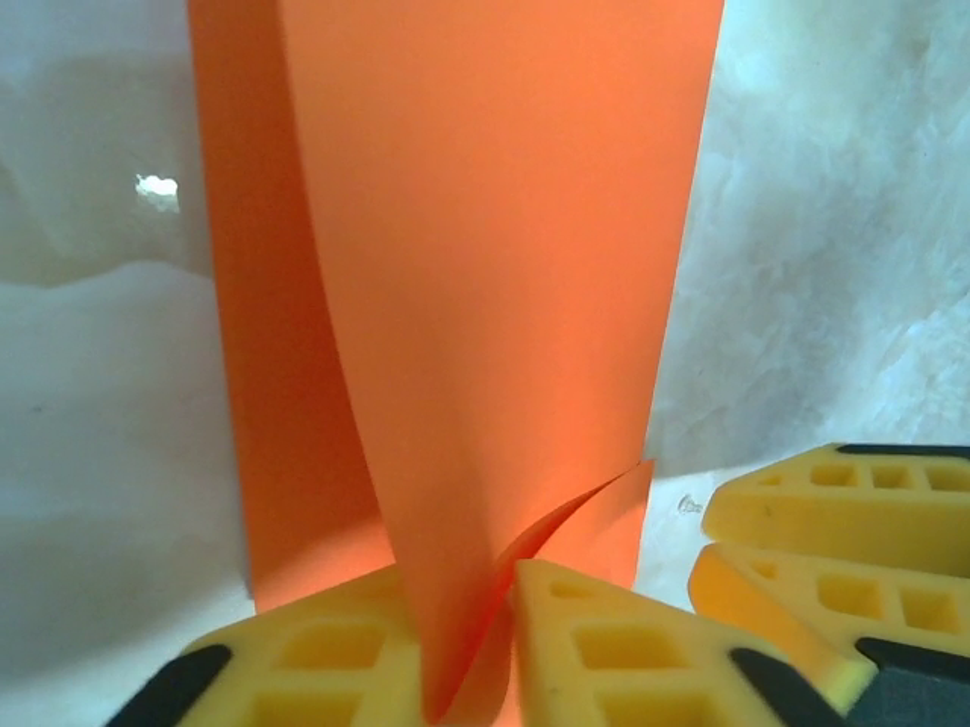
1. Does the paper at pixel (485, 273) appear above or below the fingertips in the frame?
above
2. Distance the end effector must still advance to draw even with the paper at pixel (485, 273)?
approximately 3.0 centimetres
